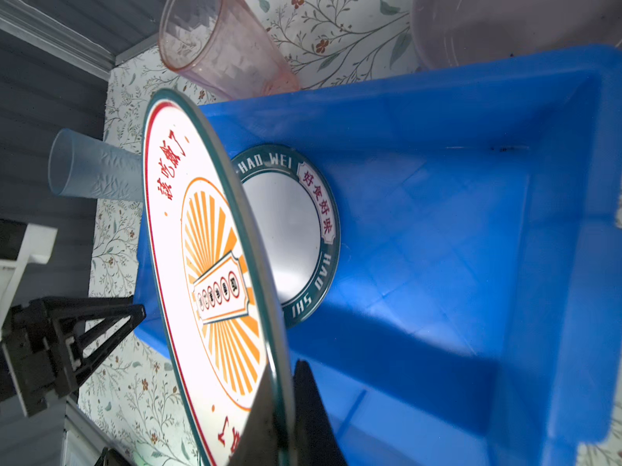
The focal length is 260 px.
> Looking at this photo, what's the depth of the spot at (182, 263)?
19.2 cm, roughly.
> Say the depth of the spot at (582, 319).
Approximately 13.0 cm.
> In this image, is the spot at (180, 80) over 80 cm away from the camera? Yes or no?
no
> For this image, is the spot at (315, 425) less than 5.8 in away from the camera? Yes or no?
yes
